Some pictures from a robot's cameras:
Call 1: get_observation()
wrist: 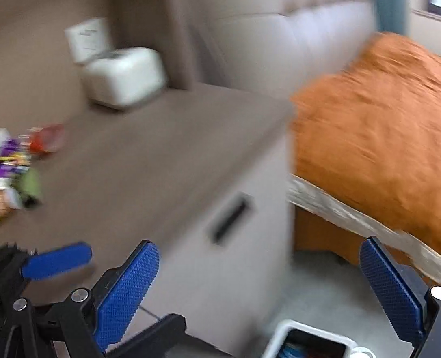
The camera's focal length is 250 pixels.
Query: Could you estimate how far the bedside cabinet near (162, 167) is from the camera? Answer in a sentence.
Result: The bedside cabinet near (162, 167) sits 28.3 cm from the camera.
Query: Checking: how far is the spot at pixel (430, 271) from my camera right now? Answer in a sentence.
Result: From the viewpoint of this photo, the spot at pixel (430, 271) is 44.7 cm away.
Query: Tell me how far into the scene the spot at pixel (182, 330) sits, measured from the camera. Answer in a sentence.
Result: Measured from the camera, the spot at pixel (182, 330) is 10.9 cm away.
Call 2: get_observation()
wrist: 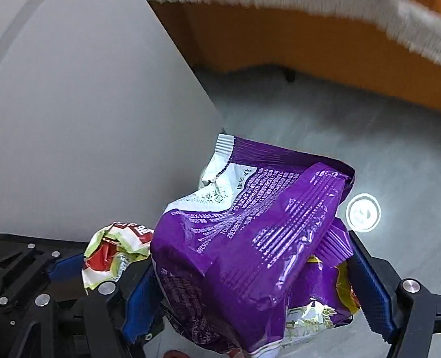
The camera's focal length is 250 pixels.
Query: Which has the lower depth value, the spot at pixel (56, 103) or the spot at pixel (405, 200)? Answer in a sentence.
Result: Looking at the spot at pixel (56, 103) and the spot at pixel (405, 200), what sits nearer the lens is the spot at pixel (56, 103).
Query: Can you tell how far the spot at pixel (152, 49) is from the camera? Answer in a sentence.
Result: Seen from the camera, the spot at pixel (152, 49) lies at a depth of 32.3 cm.
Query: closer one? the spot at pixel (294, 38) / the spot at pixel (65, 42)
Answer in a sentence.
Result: Between the spot at pixel (65, 42) and the spot at pixel (294, 38), the nearer to the camera turns out to be the spot at pixel (65, 42).
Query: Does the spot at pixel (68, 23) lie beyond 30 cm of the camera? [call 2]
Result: no
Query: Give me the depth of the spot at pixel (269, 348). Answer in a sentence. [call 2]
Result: The estimated depth of the spot at pixel (269, 348) from the camera is 6.8 cm.
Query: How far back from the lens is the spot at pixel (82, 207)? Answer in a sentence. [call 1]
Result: The camera's distance to the spot at pixel (82, 207) comes out to 26.0 cm.
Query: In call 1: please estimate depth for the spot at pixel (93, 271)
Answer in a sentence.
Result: Looking through the camera, the spot at pixel (93, 271) is about 19.4 cm away.
